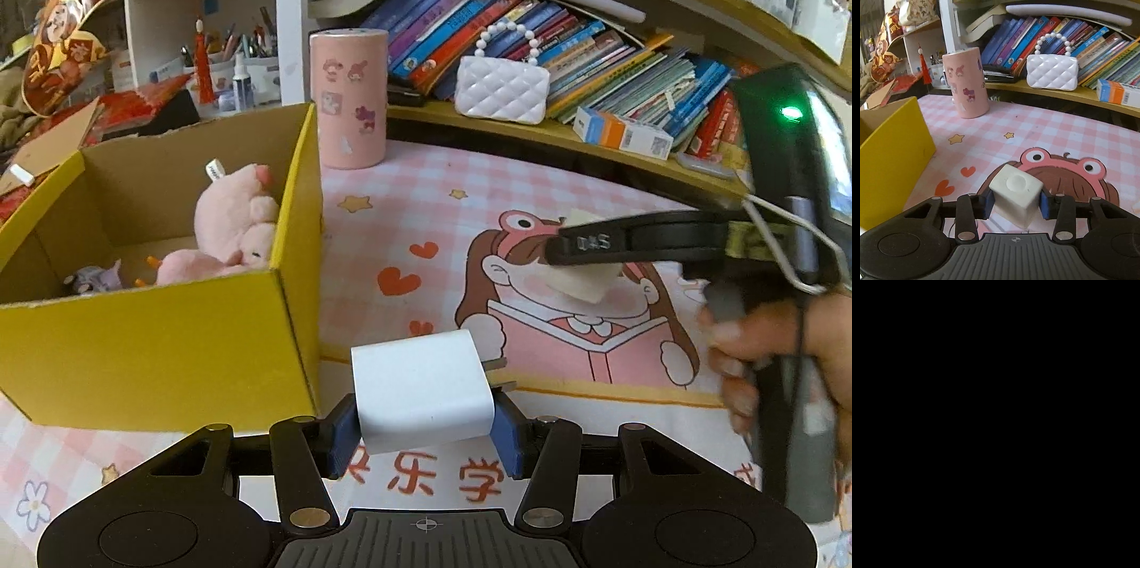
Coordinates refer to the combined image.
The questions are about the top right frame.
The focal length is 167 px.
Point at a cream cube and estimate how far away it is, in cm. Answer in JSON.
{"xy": [1015, 193], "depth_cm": 11.4}
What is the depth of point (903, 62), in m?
0.67
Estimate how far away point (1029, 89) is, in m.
0.40
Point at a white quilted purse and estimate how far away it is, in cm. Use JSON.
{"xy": [1052, 68], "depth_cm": 34.4}
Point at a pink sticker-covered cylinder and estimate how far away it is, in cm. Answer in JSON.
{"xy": [965, 84], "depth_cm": 32.8}
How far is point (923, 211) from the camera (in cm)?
7.5
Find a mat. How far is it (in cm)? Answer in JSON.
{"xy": [1065, 133], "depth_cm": 30.9}
